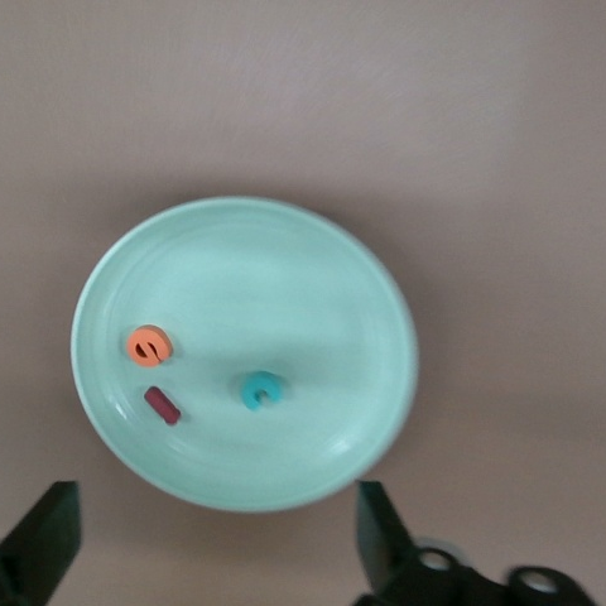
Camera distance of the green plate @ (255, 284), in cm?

approximately 28.6 centimeters

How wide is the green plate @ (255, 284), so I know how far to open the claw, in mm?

approximately 198 millimeters

